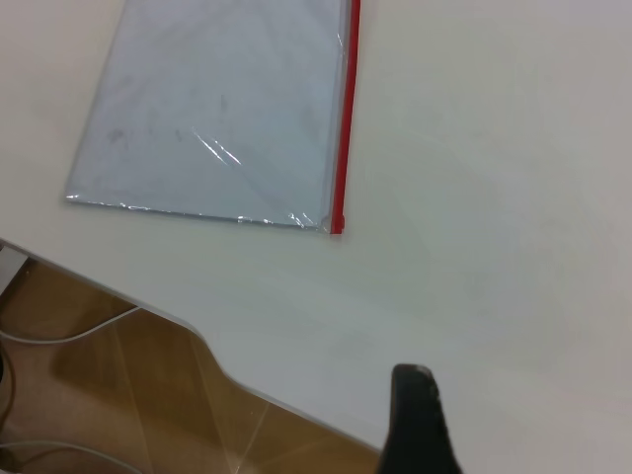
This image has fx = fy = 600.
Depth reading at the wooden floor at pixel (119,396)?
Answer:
1.152 m
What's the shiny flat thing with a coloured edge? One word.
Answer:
Pouch
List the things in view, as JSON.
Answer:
["table", "clear plastic pouch with a red strip", "wooden floor", "cables", "black gripper finger"]
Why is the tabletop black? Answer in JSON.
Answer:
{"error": "The tabletop is not black; it is white."}
